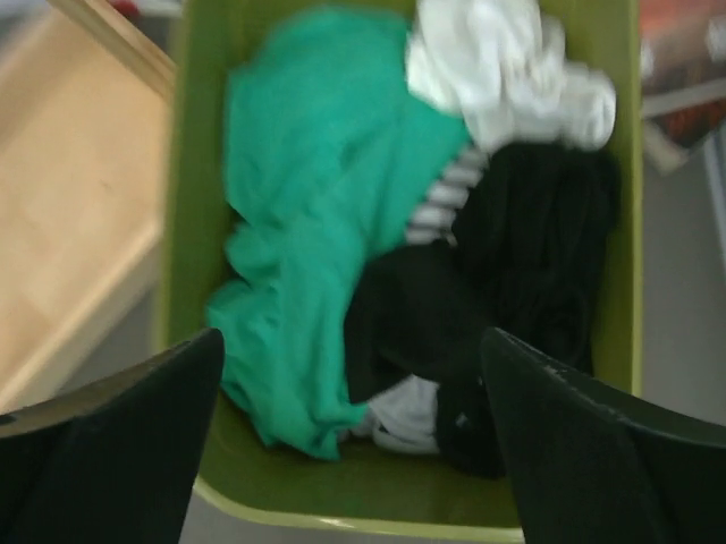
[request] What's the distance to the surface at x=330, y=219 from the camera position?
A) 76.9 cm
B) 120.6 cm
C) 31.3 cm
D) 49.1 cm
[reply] C
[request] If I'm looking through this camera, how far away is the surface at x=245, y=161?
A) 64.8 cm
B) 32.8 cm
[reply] B
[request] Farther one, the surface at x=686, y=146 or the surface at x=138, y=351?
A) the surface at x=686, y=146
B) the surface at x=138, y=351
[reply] B
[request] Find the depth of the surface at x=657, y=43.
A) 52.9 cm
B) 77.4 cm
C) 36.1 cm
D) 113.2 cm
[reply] C
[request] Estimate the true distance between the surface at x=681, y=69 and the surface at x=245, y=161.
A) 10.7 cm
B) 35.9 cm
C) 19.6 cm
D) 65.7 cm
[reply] B
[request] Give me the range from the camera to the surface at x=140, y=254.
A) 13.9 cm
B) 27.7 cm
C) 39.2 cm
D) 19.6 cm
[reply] C
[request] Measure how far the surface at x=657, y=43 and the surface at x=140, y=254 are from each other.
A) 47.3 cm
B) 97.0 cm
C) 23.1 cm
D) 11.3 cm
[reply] A
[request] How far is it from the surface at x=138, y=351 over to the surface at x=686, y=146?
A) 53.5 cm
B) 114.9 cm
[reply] A
